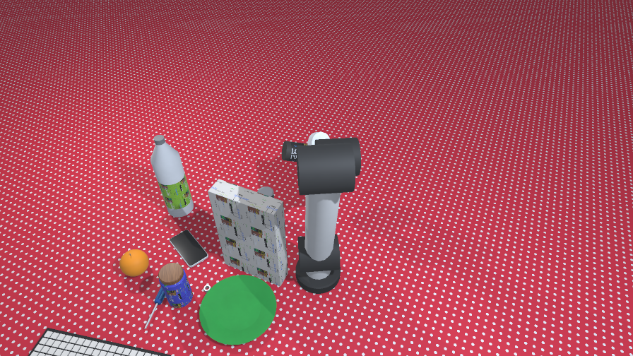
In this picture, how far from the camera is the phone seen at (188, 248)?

Roughly 1.35 metres.

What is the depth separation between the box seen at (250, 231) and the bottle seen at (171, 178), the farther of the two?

Roughly 0.20 metres.

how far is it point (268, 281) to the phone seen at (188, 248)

Roughly 0.28 metres.

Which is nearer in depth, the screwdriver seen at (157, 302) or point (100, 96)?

The screwdriver seen at (157, 302).

